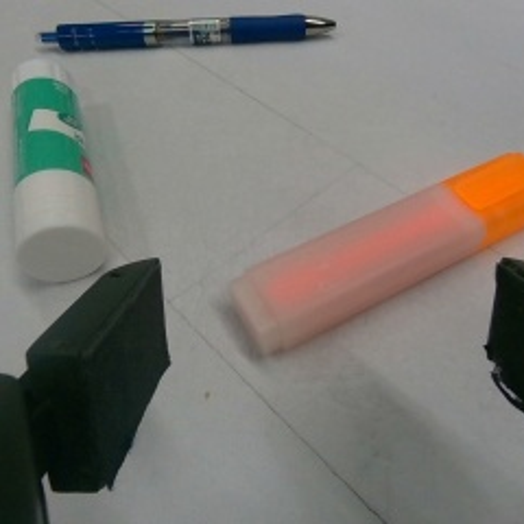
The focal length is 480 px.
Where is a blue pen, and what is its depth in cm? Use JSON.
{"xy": [188, 31], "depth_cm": 23.7}
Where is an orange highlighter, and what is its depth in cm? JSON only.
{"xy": [396, 249], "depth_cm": 14.5}
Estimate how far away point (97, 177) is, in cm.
18.4
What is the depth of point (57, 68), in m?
0.190
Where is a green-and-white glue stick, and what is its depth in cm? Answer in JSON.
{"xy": [49, 164], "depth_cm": 15.1}
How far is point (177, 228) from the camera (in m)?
0.169
